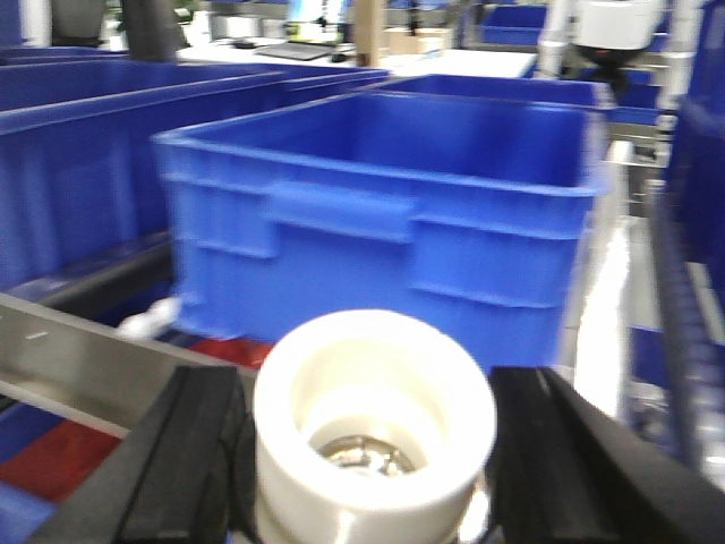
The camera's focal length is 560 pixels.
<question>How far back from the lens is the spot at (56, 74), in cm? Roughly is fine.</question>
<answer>Estimated at 86cm.</answer>
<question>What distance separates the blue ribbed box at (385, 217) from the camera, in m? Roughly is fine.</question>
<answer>Looks like 0.36m.</answer>
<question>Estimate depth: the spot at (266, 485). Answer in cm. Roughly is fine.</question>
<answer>9cm from the camera.</answer>
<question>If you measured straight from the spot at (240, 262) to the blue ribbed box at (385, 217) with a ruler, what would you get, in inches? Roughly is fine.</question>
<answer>Just about 6in.</answer>
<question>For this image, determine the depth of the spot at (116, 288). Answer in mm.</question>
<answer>The depth is 554mm.</answer>
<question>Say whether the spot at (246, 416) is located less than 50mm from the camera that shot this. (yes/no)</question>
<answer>No</answer>
